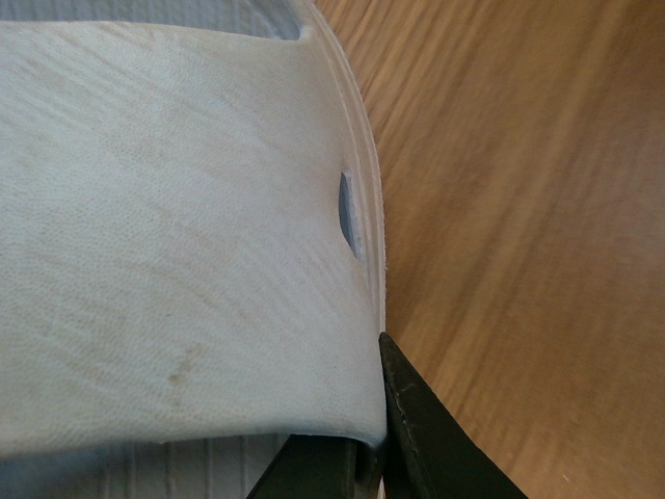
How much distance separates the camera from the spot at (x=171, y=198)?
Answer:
62mm
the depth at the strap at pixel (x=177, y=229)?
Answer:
61mm
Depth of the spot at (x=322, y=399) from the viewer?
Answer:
63mm
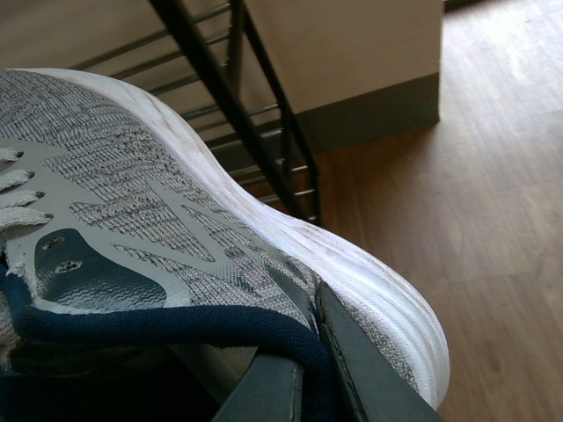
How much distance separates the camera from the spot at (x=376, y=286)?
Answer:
128mm
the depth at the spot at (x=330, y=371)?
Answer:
71mm
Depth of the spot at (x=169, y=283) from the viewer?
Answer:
74mm
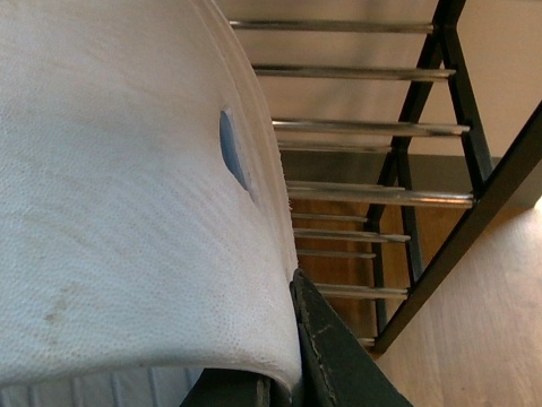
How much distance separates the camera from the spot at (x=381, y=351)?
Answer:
599mm
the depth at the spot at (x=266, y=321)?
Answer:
70mm
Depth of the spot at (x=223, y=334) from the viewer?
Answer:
63mm
